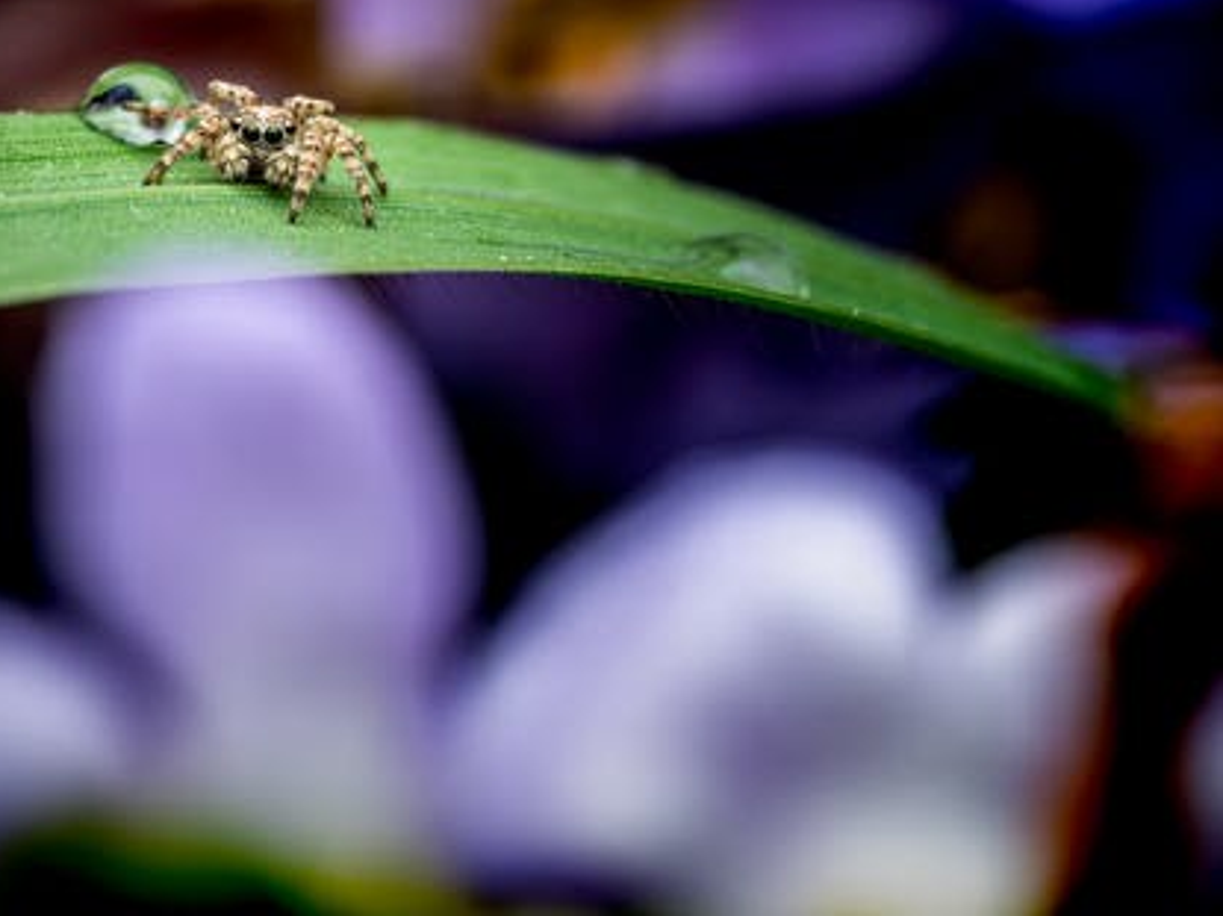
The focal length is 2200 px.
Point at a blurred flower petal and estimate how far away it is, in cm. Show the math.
Position in the image: (263, 546)
Edges: (181, 293), (363, 852)
Size in pixels = √((363 - 181)² + (852 - 293)²) = 588 px
Actual size ≈ 2.2 cm
Distance from the camera = focal length × actual size / size in pixels = 2200 × 2.2 / 588 = 8.2 cm
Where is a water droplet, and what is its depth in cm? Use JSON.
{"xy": [750, 263], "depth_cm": 7.4}
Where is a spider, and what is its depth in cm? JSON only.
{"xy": [275, 145], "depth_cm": 6.9}
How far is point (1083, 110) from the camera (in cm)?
10.0
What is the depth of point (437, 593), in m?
0.081
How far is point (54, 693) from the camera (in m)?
0.079
